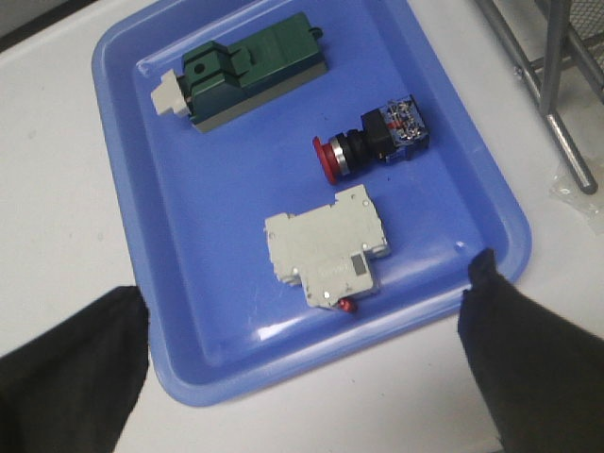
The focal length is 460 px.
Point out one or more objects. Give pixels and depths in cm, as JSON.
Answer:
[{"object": "green flat component", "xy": [246, 68], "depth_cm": 36.6}, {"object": "button", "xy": [368, 147], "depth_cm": 32.8}, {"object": "white switch block", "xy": [326, 247], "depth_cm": 30.2}, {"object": "rack leg", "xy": [551, 80], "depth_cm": 28.4}, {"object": "blue tray", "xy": [189, 310], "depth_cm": 35.1}]

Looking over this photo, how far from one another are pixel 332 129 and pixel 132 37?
20.6 cm

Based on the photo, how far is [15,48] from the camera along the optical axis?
495mm

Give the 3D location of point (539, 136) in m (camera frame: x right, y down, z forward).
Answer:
(0.165, -0.048, 0.325)

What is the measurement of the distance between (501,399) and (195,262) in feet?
0.986

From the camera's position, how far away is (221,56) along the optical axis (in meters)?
0.361

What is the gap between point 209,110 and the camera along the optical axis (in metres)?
0.372

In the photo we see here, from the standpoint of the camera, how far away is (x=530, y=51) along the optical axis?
34.4cm

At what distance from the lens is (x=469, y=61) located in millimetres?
355

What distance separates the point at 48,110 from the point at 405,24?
1.139 feet

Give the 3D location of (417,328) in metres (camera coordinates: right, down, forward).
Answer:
(0.076, 0.082, 0.307)

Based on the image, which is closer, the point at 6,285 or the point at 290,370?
the point at 290,370

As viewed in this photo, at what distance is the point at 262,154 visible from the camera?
1.234ft

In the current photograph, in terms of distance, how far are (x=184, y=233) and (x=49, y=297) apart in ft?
0.443

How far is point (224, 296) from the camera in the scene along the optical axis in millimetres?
350

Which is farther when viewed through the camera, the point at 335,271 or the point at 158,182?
the point at 158,182

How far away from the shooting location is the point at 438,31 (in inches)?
14.60

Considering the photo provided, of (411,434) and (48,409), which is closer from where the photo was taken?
(48,409)
